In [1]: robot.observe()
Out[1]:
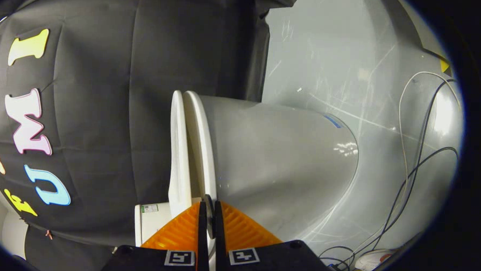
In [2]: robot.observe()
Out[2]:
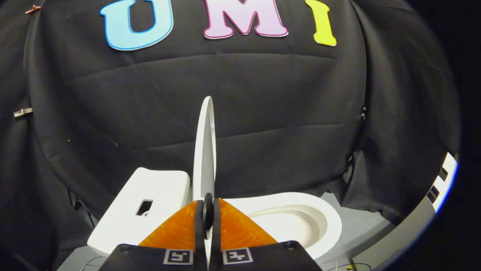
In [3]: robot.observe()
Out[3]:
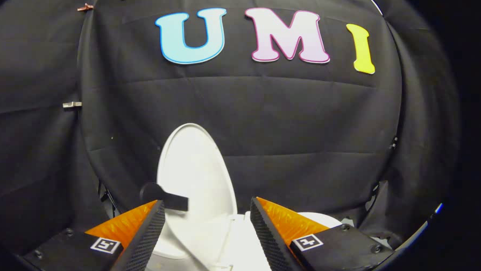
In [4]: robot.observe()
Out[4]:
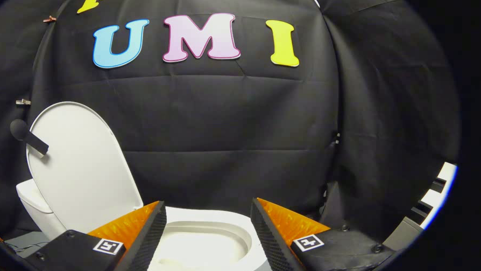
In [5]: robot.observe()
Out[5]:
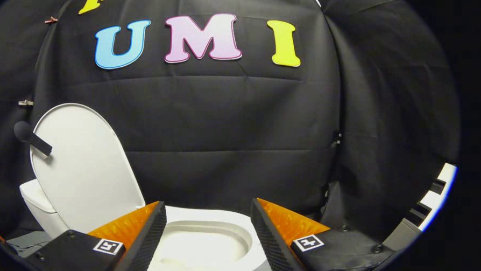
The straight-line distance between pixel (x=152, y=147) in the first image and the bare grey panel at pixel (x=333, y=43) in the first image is 82.4 cm.
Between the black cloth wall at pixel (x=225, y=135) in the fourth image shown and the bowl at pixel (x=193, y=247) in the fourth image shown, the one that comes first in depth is the bowl.
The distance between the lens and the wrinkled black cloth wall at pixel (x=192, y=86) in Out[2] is 64.4 cm.
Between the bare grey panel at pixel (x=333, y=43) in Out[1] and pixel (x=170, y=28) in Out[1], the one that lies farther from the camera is pixel (x=170, y=28) in Out[1].
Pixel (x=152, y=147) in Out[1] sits 69.1 cm from the camera.
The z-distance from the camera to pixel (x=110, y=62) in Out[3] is 65.0 cm.
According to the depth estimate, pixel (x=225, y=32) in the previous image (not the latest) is 71.7 cm from the camera.
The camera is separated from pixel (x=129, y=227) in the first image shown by 82.0 cm.
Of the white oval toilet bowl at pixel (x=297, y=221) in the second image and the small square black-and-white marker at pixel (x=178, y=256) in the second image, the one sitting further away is the white oval toilet bowl.
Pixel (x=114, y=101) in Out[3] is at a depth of 72.1 cm.
